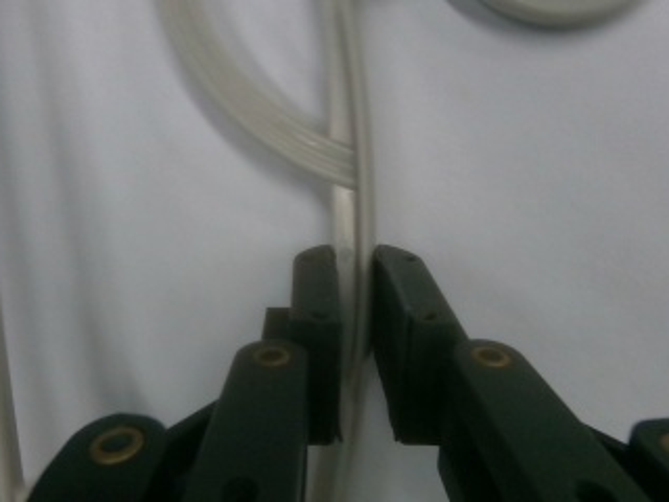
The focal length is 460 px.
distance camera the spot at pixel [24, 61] 10.2 cm.
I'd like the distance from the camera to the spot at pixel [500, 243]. 11.1 cm from the camera.
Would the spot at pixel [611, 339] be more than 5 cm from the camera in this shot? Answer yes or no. Yes
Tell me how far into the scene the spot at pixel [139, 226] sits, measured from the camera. I'd say 9.6 cm.
